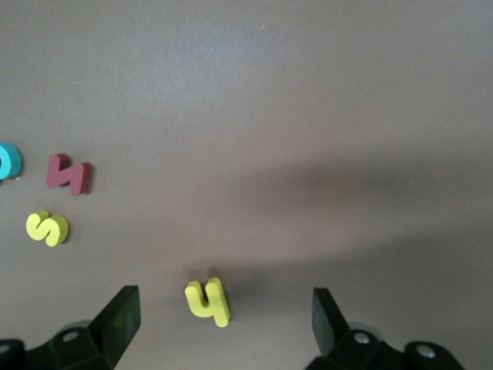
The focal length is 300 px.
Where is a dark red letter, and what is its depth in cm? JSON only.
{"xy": [69, 175], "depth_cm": 19.0}
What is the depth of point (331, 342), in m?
0.115
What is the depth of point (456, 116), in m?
0.166
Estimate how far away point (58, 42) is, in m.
0.184
